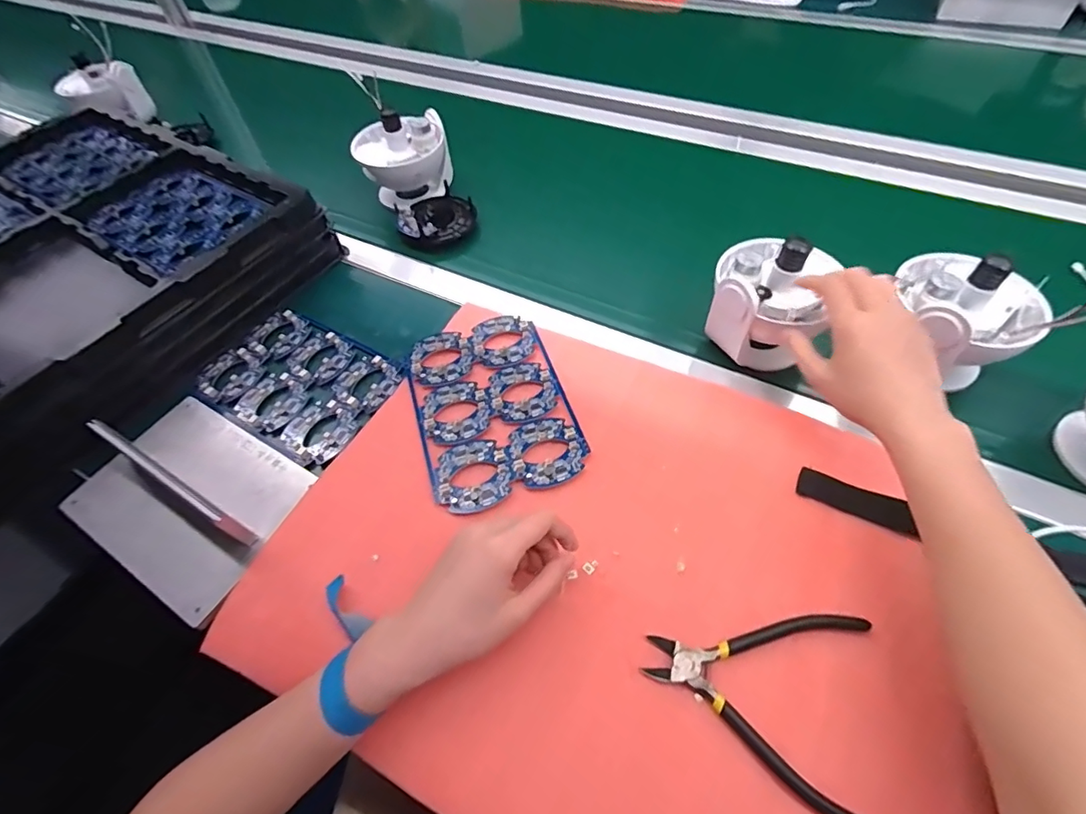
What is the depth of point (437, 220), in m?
0.640
